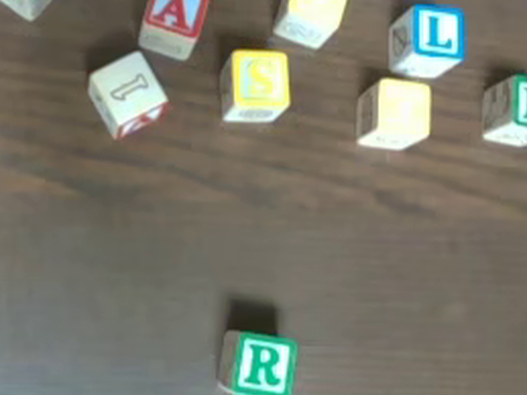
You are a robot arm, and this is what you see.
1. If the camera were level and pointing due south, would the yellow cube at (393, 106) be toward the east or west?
west
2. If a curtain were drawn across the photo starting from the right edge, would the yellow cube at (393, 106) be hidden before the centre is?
yes
